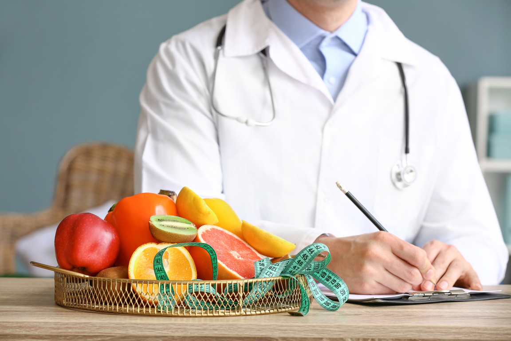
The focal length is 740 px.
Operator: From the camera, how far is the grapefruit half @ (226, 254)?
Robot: 886 millimetres.
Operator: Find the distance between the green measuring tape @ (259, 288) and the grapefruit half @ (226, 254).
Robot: approx 74 millimetres
